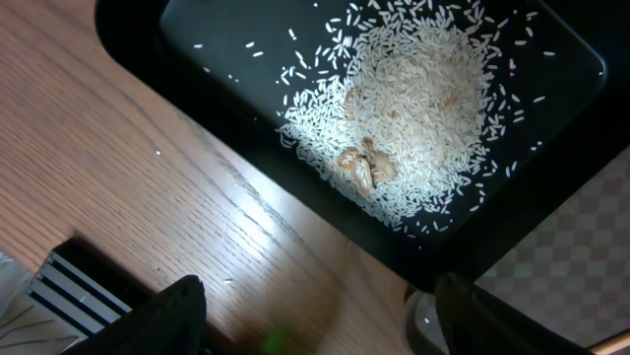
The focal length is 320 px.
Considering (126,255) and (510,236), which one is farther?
(126,255)

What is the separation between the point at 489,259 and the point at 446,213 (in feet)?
0.14

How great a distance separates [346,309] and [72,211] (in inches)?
9.42

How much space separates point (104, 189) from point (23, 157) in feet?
0.22

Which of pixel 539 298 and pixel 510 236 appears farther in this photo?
pixel 539 298

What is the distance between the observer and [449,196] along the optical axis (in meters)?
0.23

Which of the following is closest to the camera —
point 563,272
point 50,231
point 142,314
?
point 142,314

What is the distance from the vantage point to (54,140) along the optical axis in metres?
0.24

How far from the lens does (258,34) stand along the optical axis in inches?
8.05

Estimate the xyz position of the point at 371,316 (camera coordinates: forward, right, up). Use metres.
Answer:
(0.263, 0.045, -0.114)

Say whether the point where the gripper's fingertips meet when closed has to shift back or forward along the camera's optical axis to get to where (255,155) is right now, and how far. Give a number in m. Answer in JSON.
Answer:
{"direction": "forward", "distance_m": 0.105}

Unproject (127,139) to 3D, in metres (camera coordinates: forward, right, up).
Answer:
(0.236, -0.142, 0.029)

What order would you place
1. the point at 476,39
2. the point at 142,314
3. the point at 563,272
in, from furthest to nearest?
the point at 563,272 → the point at 476,39 → the point at 142,314

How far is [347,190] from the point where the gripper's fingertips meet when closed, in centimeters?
13.7

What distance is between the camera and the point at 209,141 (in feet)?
0.76

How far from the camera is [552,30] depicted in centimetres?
18.9

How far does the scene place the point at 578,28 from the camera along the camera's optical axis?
18.7cm

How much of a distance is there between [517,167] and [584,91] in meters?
0.06

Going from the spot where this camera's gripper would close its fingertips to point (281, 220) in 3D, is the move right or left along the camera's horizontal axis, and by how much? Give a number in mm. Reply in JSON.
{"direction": "left", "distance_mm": 27}

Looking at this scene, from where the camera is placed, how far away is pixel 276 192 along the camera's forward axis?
23.9 centimetres

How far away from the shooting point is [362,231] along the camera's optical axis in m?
0.22

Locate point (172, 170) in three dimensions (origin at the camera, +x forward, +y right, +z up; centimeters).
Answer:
(24.0, -10.9, 0.6)

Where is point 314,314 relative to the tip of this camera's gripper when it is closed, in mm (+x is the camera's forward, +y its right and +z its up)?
(173, -2, -80)

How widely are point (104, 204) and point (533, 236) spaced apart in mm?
327

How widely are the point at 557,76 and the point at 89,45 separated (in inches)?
12.15

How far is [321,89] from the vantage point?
210 mm

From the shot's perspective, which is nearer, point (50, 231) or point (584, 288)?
point (584, 288)
